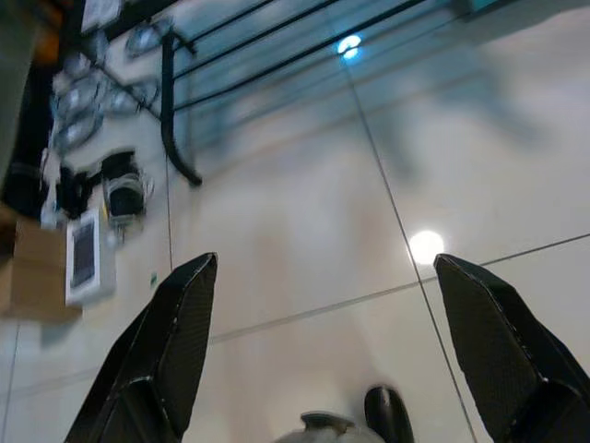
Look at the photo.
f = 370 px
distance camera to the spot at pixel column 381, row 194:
0.768 m
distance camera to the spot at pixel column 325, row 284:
0.745 m
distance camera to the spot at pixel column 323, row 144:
0.850 m
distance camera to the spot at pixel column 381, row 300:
0.690 m
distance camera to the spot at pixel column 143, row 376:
0.067 m
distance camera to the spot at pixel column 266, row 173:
0.876 m
